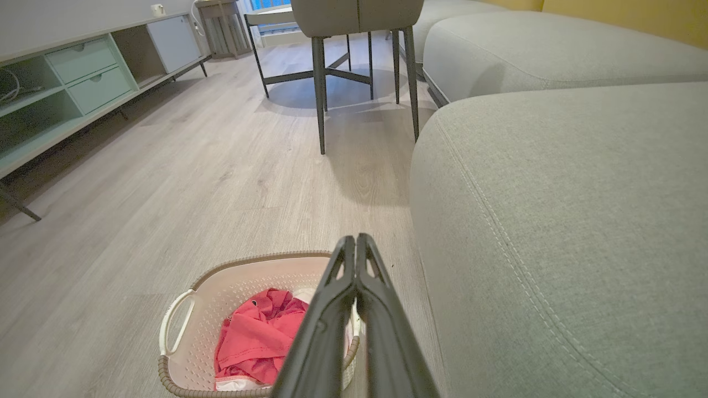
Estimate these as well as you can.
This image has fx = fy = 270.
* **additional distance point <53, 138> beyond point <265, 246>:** 0.42 m
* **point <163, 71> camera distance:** 1.93 m
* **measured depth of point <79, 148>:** 1.52 m
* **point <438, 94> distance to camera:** 1.29 m
